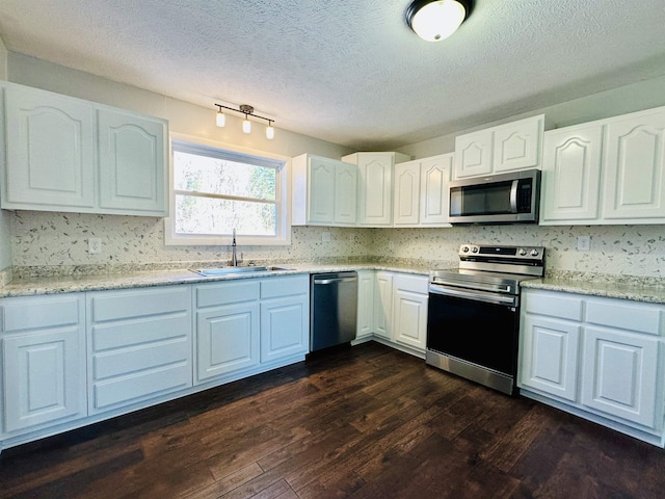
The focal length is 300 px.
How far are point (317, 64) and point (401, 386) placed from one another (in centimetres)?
255

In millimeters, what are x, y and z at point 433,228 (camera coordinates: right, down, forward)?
(1206, -254, 3586)

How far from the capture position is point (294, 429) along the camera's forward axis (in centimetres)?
191

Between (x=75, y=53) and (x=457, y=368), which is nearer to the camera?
(x=75, y=53)

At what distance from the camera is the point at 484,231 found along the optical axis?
3.13 metres

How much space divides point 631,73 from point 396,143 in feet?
7.18

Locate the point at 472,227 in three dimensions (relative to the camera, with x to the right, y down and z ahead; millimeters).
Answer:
(1495, -239, 3223)

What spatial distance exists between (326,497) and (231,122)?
3.06 m

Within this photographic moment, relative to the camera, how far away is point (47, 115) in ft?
6.20

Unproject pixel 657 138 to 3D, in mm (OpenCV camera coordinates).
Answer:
(2117, -721, 1964)

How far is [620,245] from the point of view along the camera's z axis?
2328mm

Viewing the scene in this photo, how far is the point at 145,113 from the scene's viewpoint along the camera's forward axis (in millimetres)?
2402

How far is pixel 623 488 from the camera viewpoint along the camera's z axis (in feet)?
4.91

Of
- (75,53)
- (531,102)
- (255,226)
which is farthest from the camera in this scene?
(255,226)

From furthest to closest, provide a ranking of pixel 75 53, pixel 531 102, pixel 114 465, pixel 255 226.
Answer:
1. pixel 255 226
2. pixel 531 102
3. pixel 75 53
4. pixel 114 465

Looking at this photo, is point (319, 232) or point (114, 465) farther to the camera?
point (319, 232)

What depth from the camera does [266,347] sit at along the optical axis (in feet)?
8.77

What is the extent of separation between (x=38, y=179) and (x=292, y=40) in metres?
1.80

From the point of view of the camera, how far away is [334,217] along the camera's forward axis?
11.4 feet

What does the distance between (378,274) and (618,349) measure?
2.03m

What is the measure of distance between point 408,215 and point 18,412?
11.3 feet

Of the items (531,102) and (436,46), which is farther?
(531,102)

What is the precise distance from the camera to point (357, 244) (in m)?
4.18
